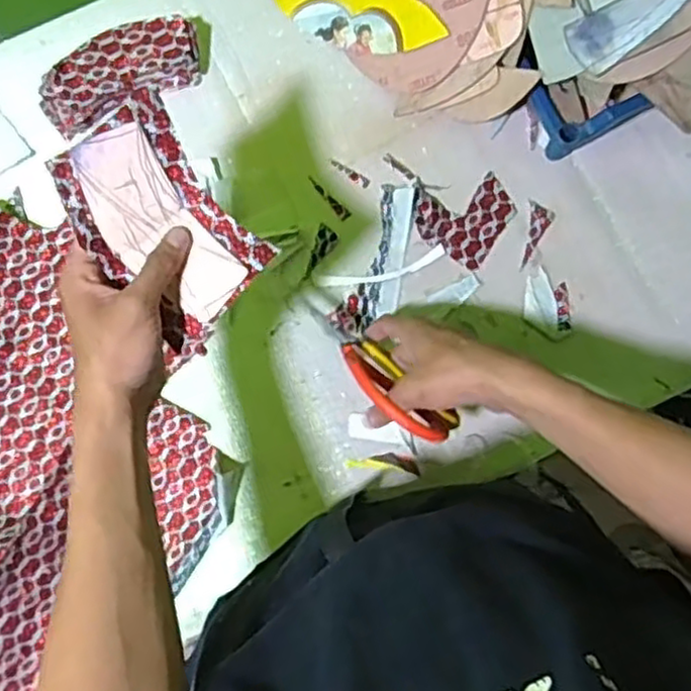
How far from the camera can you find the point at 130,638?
0.373 meters

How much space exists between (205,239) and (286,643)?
246 millimetres

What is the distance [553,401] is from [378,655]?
0.216 m

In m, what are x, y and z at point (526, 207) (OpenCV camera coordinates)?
(0.173, -0.133, 0.714)

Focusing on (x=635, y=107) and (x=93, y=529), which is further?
(x=635, y=107)

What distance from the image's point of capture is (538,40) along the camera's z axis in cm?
64.4

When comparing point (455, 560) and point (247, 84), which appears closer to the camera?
point (455, 560)

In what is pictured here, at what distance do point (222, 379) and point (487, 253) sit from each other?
0.915ft

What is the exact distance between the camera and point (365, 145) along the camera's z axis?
2.330 feet

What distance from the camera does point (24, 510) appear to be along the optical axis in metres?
0.628

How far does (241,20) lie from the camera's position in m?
0.716

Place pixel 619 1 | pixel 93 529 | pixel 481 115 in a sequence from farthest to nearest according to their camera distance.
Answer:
pixel 481 115, pixel 619 1, pixel 93 529

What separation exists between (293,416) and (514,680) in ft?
1.264

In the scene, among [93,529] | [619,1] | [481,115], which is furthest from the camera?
[481,115]

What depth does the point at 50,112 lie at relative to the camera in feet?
2.208

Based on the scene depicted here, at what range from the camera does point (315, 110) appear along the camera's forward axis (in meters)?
0.709

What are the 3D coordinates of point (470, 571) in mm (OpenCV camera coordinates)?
(63, 116, 389)

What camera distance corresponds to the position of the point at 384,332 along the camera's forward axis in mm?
633

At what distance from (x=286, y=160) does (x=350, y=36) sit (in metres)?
0.137

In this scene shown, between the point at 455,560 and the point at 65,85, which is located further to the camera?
the point at 65,85

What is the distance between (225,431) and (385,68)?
15.00 inches

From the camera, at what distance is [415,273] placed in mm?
698

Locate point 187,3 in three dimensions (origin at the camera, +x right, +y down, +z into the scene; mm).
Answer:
(-161, -350, 718)
